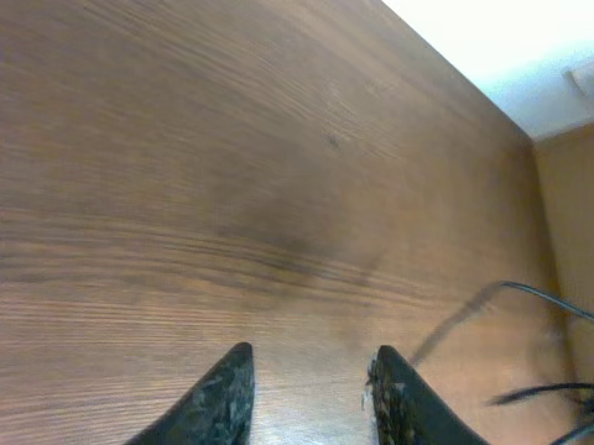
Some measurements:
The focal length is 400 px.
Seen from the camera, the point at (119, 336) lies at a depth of 9.3 inches.
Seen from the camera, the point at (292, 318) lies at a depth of 12.8 inches.
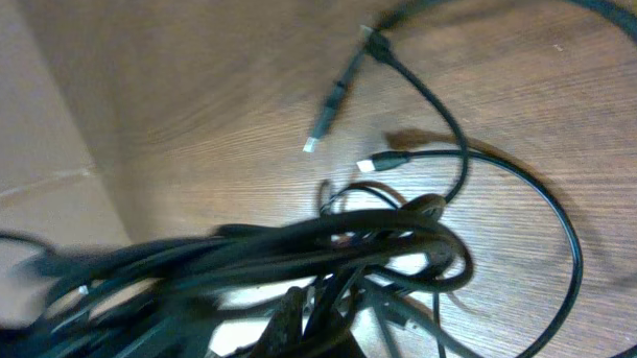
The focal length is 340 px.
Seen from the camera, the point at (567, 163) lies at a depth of 5.3 inches.
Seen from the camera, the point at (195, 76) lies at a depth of 11.5 inches.
